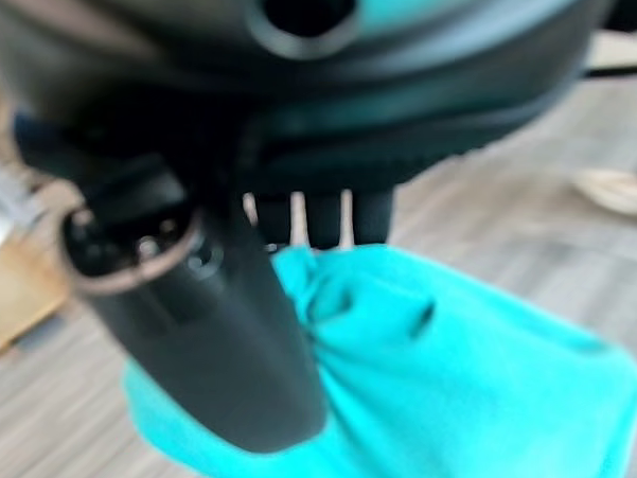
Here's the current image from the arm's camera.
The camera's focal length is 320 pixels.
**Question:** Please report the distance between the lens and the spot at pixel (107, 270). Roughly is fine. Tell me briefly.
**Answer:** Estimated at 2 inches.

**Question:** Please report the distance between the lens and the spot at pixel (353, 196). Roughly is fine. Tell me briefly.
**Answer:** Estimated at 5 inches.

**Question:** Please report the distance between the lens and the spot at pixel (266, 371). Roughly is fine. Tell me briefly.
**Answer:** Estimated at 3 inches.

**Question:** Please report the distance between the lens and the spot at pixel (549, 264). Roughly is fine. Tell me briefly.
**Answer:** Estimated at 27 inches.

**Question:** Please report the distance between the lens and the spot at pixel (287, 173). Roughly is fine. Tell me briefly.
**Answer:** Estimated at 3 inches.

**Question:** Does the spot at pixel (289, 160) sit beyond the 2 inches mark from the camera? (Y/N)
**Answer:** Y

